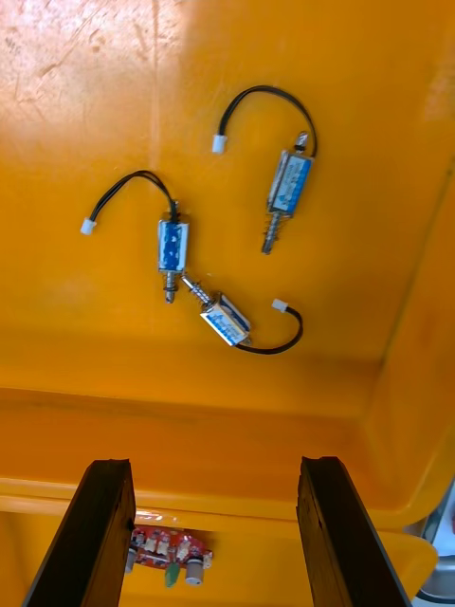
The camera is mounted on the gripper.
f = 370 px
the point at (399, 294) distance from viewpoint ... 0.22m.
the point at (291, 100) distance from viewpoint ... 0.18m.
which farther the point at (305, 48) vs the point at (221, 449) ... The point at (221, 449).
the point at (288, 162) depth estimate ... 0.17m.
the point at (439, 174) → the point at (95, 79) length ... 0.18m.
